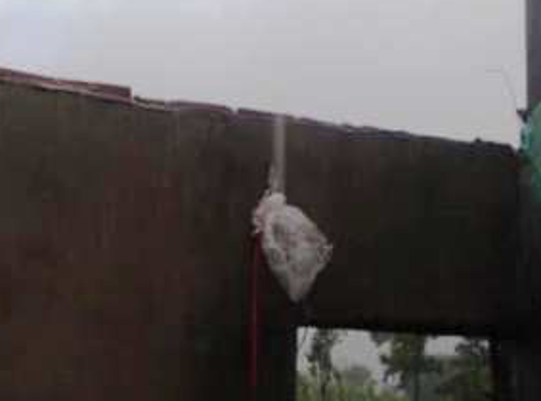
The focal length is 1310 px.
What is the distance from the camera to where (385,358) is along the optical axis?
100 feet

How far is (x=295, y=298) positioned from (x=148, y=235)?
641 mm

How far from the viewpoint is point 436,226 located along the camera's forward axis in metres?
5.46

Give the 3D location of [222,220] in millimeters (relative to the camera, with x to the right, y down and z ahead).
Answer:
(-182, 76, 5017)

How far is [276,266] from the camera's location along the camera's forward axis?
199 inches

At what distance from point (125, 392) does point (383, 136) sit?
59.6 inches

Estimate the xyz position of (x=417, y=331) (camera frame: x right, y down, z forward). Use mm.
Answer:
(612, 543, 5451)

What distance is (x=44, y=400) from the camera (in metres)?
4.62

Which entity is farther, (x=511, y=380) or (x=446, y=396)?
(x=446, y=396)

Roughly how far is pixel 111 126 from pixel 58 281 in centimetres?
61

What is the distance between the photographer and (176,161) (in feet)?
16.3

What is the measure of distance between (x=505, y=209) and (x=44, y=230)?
204 centimetres

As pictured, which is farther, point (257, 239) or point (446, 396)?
point (446, 396)

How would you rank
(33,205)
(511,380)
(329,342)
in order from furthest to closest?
(329,342) > (511,380) > (33,205)

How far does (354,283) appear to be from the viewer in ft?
17.2

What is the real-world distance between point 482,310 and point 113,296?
5.36ft

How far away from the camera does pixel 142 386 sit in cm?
480

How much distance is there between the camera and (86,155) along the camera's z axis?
4790 mm

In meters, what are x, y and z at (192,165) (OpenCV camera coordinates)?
(-0.30, -0.13, 4.98)

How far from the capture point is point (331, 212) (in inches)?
206

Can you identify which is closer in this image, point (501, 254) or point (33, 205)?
point (33, 205)

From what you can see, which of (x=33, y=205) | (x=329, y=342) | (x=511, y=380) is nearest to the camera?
(x=33, y=205)

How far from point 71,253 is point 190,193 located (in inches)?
20.6
